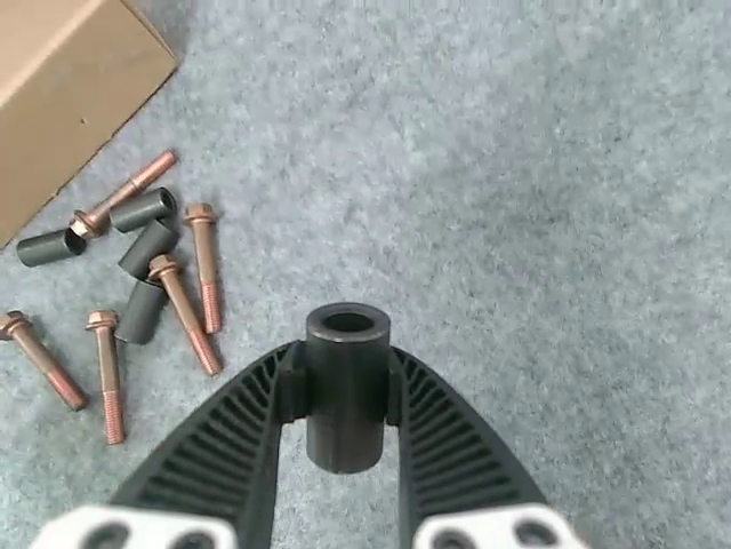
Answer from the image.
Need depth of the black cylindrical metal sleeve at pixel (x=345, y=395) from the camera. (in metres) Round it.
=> 0.12m
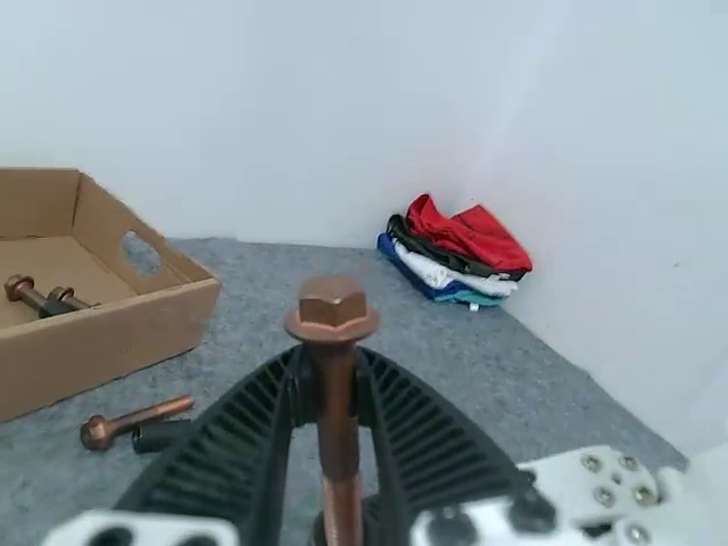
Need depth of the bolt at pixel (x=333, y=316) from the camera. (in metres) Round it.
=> 0.12m
